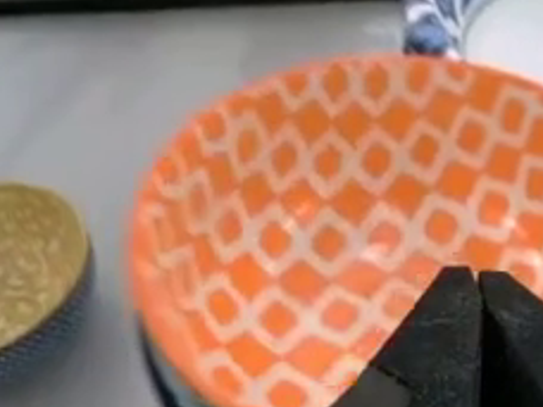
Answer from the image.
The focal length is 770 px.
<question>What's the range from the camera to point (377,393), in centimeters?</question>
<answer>7.0 cm</answer>
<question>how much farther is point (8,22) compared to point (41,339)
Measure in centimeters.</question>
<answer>33.8 cm</answer>
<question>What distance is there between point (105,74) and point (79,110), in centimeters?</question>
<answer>4.5 cm</answer>
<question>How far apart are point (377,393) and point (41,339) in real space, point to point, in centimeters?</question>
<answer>33.5 cm</answer>
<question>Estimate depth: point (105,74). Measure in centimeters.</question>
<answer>65.1 cm</answer>
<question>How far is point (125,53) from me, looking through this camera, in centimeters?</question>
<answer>66.7 cm</answer>
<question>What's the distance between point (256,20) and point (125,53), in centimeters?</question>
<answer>11.3 cm</answer>
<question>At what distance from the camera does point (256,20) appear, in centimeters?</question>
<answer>68.1 cm</answer>
